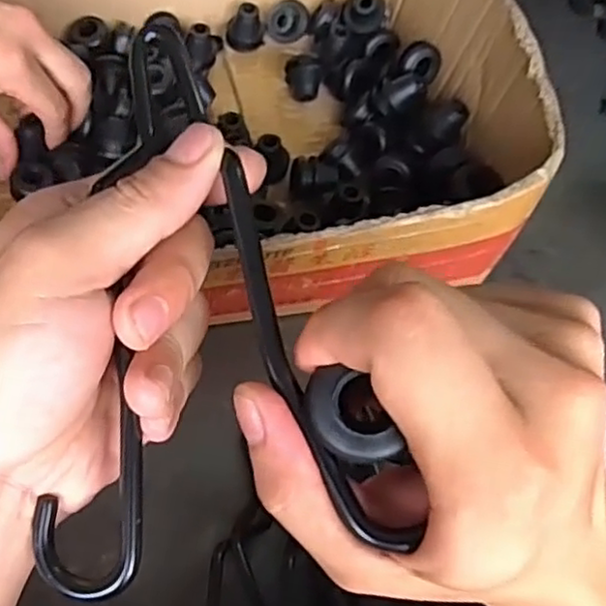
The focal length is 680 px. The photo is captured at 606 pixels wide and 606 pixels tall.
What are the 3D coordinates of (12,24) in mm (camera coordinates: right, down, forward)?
(-185, -174, 424)

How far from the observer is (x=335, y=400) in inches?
7.43

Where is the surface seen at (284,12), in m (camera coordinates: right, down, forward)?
(-0.024, -0.236, 0.610)

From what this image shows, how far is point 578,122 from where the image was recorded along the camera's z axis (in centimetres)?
65.5

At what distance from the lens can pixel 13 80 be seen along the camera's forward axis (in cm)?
42.4

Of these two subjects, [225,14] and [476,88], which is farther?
[225,14]

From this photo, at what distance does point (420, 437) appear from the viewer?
169 mm

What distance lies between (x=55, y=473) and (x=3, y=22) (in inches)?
13.48

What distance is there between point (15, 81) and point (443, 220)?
0.275m

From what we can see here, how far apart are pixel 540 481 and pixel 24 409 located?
13.0 cm

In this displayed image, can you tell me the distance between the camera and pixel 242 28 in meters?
0.610

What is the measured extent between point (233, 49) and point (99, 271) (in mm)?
482

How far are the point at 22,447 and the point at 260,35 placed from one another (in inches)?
20.28

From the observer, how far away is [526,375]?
17.5 cm

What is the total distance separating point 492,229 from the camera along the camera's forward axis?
18.18 inches

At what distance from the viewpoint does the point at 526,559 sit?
0.184 m

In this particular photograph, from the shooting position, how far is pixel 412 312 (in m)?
0.163

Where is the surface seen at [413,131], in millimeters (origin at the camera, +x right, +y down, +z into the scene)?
(73, -122, 555)

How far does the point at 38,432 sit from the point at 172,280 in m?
0.059
